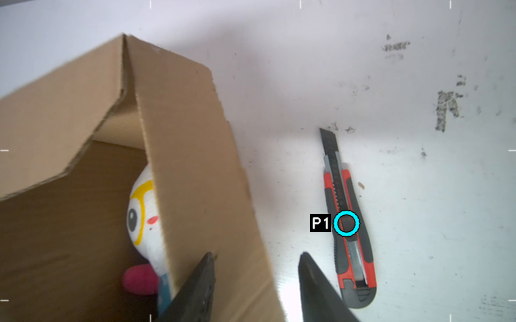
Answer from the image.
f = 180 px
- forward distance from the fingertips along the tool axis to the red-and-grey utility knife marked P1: 3.6 inches.
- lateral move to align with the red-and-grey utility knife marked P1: 4.1 inches right.
